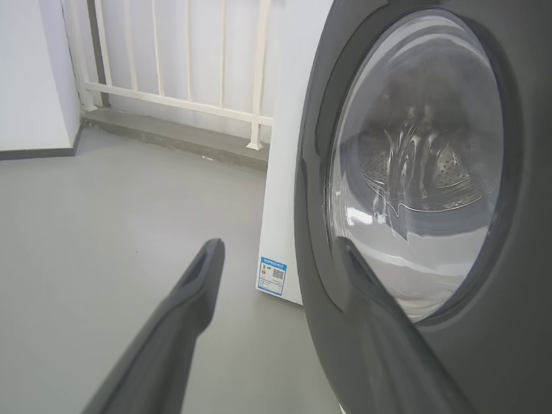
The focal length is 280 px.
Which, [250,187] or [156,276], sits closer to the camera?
[156,276]

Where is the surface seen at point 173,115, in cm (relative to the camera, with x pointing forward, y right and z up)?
(154.7, -55.8, 50.2)

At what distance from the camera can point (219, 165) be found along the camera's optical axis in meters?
1.375

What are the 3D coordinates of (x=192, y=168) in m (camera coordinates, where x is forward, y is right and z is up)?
(1.295, -0.381, 0.178)

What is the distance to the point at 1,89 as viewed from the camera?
1.038 metres

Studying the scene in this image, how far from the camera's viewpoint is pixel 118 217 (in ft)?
3.007

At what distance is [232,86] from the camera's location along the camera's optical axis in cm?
137.2

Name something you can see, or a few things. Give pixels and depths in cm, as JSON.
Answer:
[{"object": "blue label", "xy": [272, 276], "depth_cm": 71.5}, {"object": "white railing", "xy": [190, 104], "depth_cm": 143.6}]

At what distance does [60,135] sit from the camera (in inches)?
47.17

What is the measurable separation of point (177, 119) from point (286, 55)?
1247 millimetres

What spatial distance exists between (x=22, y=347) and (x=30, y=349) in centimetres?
1.9

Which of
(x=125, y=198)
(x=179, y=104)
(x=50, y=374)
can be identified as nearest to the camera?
(x=50, y=374)

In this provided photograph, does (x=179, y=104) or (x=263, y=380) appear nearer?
(x=263, y=380)

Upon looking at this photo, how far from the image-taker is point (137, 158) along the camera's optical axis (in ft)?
4.248

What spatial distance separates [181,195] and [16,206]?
0.519 meters

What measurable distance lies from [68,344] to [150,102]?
133.5 cm

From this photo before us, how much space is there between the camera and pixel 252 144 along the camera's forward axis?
1421 mm

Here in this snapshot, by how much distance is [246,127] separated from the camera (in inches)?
58.20
